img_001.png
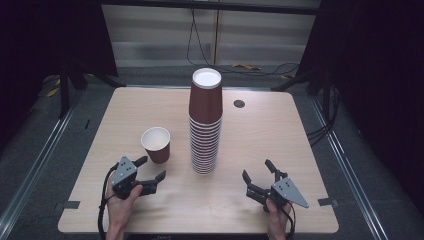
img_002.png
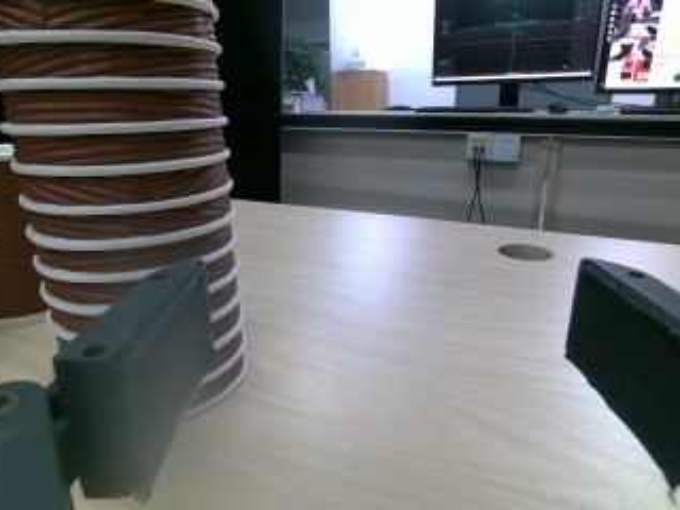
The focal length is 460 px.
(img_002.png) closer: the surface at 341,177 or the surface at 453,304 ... surface at 453,304
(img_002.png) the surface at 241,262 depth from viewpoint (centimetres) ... 41.1
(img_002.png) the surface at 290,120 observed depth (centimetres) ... 154.2
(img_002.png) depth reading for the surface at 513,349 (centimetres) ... 26.1
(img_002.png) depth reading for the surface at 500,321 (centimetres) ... 29.5
